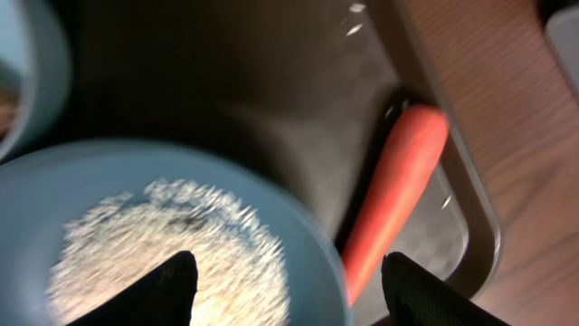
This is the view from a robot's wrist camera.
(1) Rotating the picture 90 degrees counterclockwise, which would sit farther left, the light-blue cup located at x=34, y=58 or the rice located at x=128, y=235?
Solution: The light-blue cup
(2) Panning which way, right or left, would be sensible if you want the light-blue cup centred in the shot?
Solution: Left
